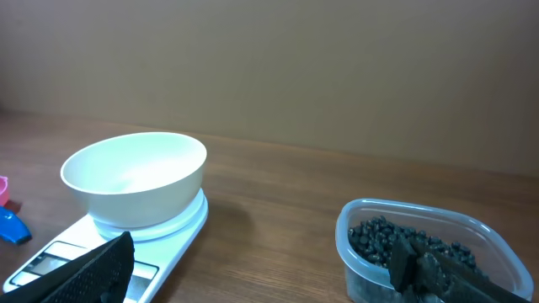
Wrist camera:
**Question:** A person stands in front of the camera, facing it. Which of their hands, right or left, is nearer to the scale at pixel (163, 239)?
**Answer:** right

**Question:** Were the photo reflected across its horizontal midline, where would the bowl at pixel (131, 176) end up, left or right?
**Answer:** left

